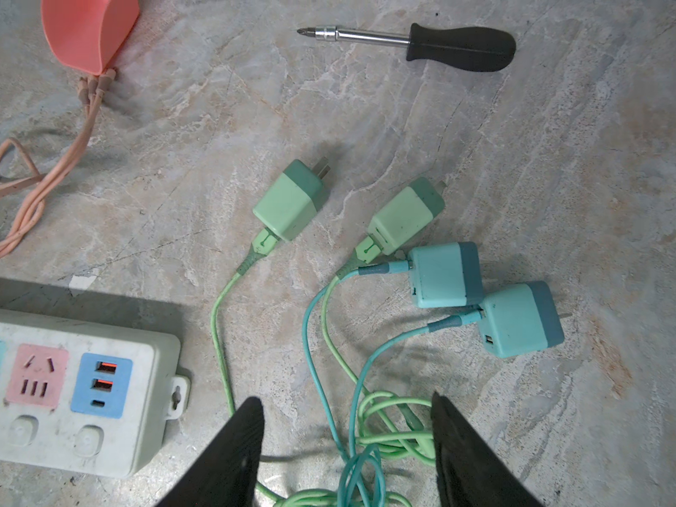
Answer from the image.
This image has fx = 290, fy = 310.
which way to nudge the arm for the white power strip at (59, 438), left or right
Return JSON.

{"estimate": "left"}

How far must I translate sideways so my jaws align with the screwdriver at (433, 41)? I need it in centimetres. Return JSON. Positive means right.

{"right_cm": 7.4}

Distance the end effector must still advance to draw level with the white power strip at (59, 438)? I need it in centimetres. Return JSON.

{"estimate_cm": 4.8}

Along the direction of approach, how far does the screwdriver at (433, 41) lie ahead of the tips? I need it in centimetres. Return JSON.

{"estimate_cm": 21.4}

